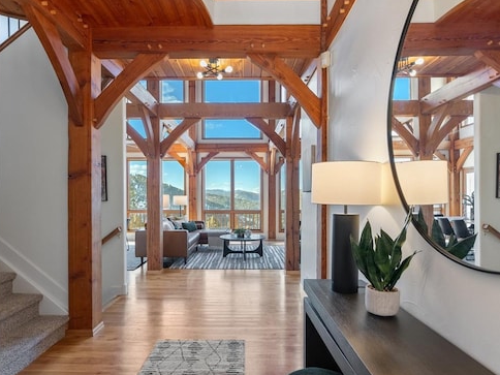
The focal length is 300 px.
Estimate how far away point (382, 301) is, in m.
1.375
